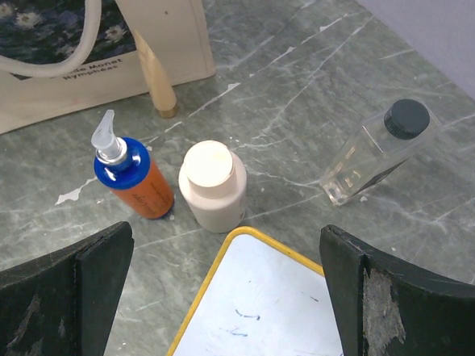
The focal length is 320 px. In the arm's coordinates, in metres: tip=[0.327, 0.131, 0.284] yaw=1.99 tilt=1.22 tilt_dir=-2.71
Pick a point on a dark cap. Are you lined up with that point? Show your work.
Dark cap: pixel (406, 119)
Where the gripper would land if it went straight down: (237, 263)
Error right in the picture ≈ 0.150 m
Error up in the picture ≈ 0.120 m
Picture right, in the arm's axes = (cos(yaw), sin(yaw)) = (cos(1.99), sin(1.99)) = (-0.407, 0.913)
Picture up, in the arm's axes = (-sin(yaw), cos(yaw)) = (-0.913, -0.407)
Move = error right * picture right + error up * picture up = 0.150 * (-0.407, 0.913) + 0.120 * (-0.913, -0.407) = (-0.171, 0.088) m
Goal = tip + move = (0.327, 0.131) + (-0.171, 0.088) = (0.156, 0.219) m
Length of the move = sqrt((-0.171)^2 + 0.088^2) = 0.192 m
Lined up (within 0.02 m)? 0.192 >= 0.02, so no
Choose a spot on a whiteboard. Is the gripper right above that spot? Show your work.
Whiteboard: pixel (261, 328)
Where the gripper would land if it went straight down: (237, 263)
Error right in the picture ≈ 0.022 m
Error up in the picture ≈ -0.058 m
Picture right, in the arm's axes = (cos(yaw), sin(yaw)) = (cos(1.99), sin(1.99)) = (-0.407, 0.913)
Picture up, in the arm's axes = (-sin(yaw), cos(yaw)) = (-0.913, -0.407)
Move = error right * picture right + error up * picture up = 0.022 * (-0.407, 0.913) + (-0.058) * (-0.913, -0.407) = (0.044, 0.044) m
Goal = tip + move = (0.327, 0.131) + (0.044, 0.044) = (0.371, 0.175) m
Length of the move = sqrt(0.044^2 + 0.044^2) = 0.062 m
Lined up (within 0.02 m)? 0.062 >= 0.02, so no
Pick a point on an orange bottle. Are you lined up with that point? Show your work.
Orange bottle: pixel (125, 167)
Where the gripper would land if it went straight down: (237, 263)
Error right in the picture ≈ -0.108 m
Error up in the picture ≈ 0.087 m
Picture right, in the arm's axes = (cos(yaw), sin(yaw)) = (cos(1.99), sin(1.99)) = (-0.407, 0.913)
Picture up, in the arm's axes = (-sin(yaw), cos(yaw)) = (-0.913, -0.407)
Move = error right * picture right + error up * picture up = -0.108 * (-0.407, 0.913) + 0.087 * (-0.913, -0.407) = (-0.035, -0.134) m
Goal = tip + move = (0.327, 0.131) + (-0.035, -0.134) = (0.292, -0.003) m
Length of the move = sqrt((-0.035)^2 + (-0.134)^2) = 0.138 m
Lined up (within 0.02 m)? 0.138 >= 0.02, so no
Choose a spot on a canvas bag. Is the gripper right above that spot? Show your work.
Canvas bag: pixel (32, 31)
Where the gripper would land if it went straight down: (237, 263)
Error right in the picture ≈ -0.229 m
Error up in the picture ≈ 0.247 m
Picture right, in the arm's axes = (cos(yaw), sin(yaw)) = (cos(1.99), sin(1.99)) = (-0.407, 0.913)
Picture up, in the arm's axes = (-sin(yaw), cos(yaw)) = (-0.913, -0.407)
Move = error right * picture right + error up * picture up = -0.229 * (-0.407, 0.913) + 0.247 * (-0.913, -0.407) = (-0.132, -0.310) m
Goal = tip + move = (0.327, 0.131) + (-0.132, -0.310) = (0.195, -0.179) m
Length of the move = sqrt((-0.132)^2 + (-0.310)^2) = 0.337 m
Lined up (within 0.02 m)? 0.337 >= 0.02, so no
